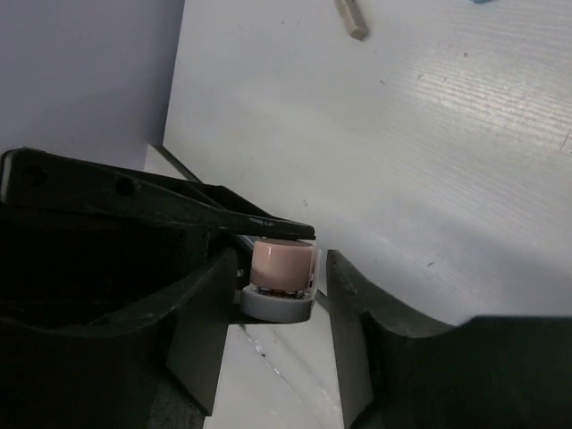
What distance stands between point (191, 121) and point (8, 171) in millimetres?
497

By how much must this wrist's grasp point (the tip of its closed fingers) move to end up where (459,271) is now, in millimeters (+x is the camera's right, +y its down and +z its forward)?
(148, 32, 150)

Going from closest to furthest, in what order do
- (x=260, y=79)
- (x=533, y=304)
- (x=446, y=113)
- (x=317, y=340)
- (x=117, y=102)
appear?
(x=533, y=304), (x=446, y=113), (x=317, y=340), (x=260, y=79), (x=117, y=102)

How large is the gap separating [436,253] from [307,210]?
0.531 ft

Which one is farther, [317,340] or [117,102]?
[117,102]

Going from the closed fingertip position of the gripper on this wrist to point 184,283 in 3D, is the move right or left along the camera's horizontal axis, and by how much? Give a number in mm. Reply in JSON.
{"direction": "left", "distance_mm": 26}

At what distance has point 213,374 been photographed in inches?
4.20

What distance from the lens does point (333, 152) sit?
1.267ft

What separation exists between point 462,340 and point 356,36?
36.6 centimetres

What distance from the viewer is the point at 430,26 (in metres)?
0.300

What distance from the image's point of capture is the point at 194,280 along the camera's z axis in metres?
0.104

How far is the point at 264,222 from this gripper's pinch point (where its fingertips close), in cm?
1.6

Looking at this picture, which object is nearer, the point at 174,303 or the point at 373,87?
the point at 174,303

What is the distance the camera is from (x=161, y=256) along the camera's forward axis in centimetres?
18.4

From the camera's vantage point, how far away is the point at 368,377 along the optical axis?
61mm

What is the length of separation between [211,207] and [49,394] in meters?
0.111

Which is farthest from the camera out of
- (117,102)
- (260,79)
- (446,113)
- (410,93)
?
(117,102)

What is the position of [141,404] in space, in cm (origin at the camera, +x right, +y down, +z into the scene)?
(-2.8, 3.5, 6.3)

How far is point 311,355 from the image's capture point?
0.436 m

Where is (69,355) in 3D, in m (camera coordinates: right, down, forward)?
(-0.029, 0.018, 0.044)

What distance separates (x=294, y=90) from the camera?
0.421m

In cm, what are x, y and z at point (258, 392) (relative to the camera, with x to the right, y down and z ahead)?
(-5.3, 27.4, 52.9)

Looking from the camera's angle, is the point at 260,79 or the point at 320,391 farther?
the point at 260,79

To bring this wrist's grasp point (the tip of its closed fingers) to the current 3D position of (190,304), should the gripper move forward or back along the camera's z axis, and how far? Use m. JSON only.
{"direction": "back", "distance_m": 0.062}

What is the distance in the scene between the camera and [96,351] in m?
0.047

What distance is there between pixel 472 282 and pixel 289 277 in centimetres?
23.1

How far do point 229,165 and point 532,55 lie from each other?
0.392m
